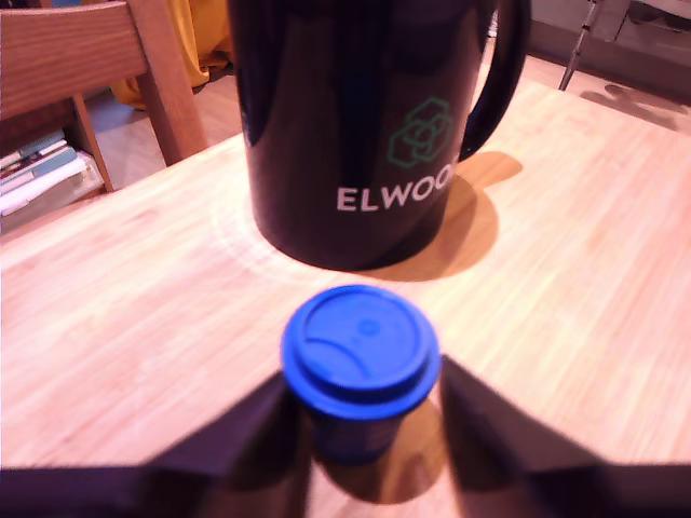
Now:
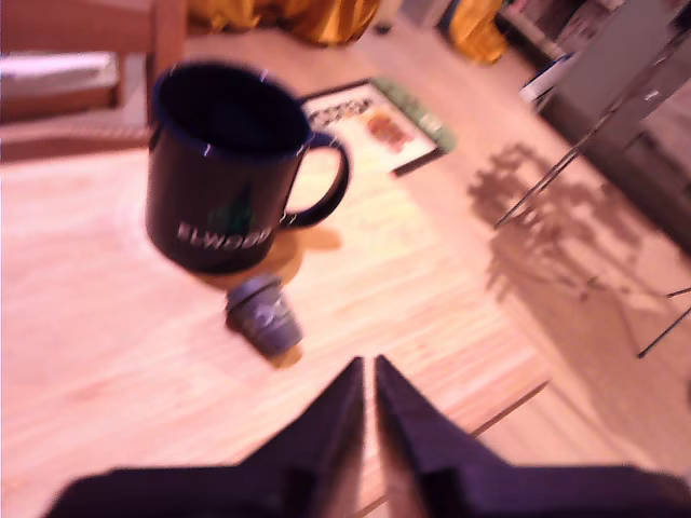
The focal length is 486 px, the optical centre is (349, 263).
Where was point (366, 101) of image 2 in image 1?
hidden
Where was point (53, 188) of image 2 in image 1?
[113, 235]
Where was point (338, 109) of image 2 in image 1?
hidden
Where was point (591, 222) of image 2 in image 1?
hidden
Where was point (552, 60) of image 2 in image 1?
out of view
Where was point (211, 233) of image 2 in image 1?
[389, 187]
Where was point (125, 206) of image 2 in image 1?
[223, 221]
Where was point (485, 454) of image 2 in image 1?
on the gripper
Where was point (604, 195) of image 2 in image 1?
[616, 93]
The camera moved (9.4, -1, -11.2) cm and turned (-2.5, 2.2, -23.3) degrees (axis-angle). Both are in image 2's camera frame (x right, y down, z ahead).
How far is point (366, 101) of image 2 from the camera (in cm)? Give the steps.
Same point in image 1: hidden, so can't triangulate
Depth by eye ≈ 173.3 cm
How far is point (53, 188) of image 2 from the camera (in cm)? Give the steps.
Same point in image 1: (113, 235)
Lens distortion: small
Corrected for the turn = (113, 235) rotated by (2.5, -2.2, 23.3) degrees = (124, 116)
Shift in y = 116 - 188 = -72 px
Pixels from centre = 116 - 263 = -147 px
Depth = (focal length · move down - pixels from centre · move ahead) / shift = (486 · (-1) - (-147) · (-11.2)) / (-72) = (-486 - 1646.4) / (-72) = -2132.4 / (-72) = 29.6 cm
